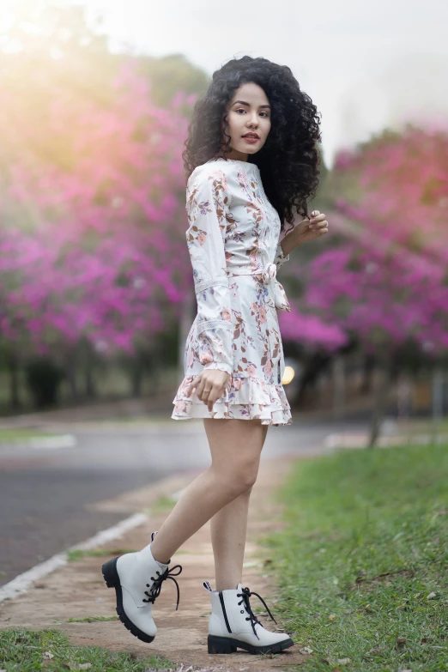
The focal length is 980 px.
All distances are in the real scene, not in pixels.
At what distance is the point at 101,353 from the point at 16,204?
23.1m

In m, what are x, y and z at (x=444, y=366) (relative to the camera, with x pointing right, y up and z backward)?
(9.92, -1.39, -44.19)

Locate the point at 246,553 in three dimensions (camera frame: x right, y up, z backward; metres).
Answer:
(0.14, -1.32, -5.98)

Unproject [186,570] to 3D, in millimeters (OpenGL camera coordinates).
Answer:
(-202, -1270, -5336)

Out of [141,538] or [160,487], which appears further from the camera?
[160,487]

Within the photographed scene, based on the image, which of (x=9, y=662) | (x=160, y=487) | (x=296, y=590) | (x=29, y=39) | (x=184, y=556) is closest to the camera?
(x=9, y=662)

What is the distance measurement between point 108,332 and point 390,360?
4570mm

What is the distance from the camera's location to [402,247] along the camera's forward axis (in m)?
13.7

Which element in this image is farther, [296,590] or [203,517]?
[296,590]

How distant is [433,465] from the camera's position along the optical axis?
29.7 ft

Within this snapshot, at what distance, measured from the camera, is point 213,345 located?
3199 mm

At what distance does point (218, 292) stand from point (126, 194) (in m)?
10.4

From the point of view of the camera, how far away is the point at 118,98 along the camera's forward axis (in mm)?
13508

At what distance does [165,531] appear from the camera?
338 cm

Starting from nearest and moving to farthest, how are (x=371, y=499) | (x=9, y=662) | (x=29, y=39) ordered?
(x=9, y=662), (x=371, y=499), (x=29, y=39)

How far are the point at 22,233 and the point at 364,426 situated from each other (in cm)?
1814

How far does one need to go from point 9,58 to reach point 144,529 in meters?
8.15

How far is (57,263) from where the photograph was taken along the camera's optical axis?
49.3 ft

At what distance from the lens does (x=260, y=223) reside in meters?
3.45

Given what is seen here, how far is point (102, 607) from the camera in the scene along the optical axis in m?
4.29

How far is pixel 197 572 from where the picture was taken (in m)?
5.23

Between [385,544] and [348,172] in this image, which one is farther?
[348,172]

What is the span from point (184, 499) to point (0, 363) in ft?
128
